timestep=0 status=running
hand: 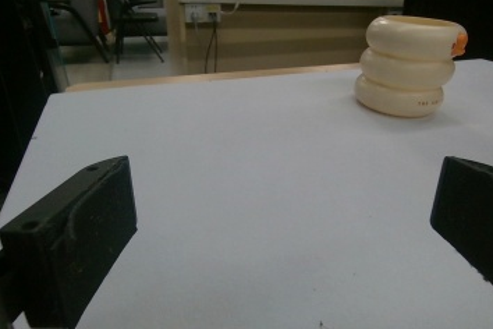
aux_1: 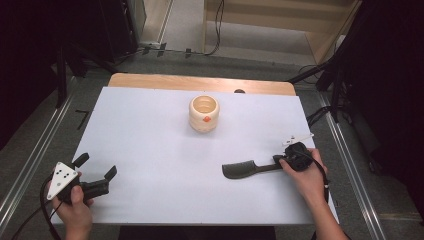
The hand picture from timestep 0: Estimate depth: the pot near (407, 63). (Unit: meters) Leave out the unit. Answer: 0.322
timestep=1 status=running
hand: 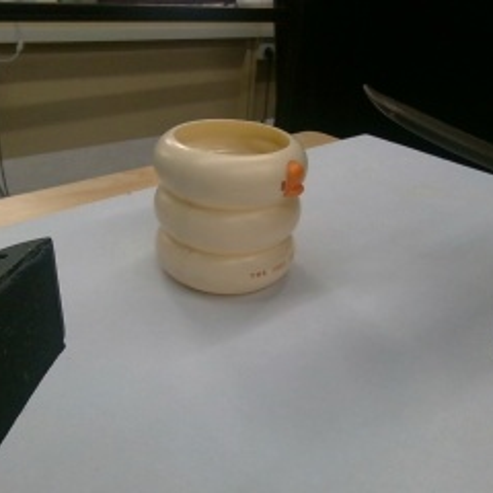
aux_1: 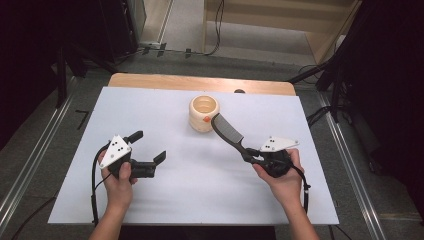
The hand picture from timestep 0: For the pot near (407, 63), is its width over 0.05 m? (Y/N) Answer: Y
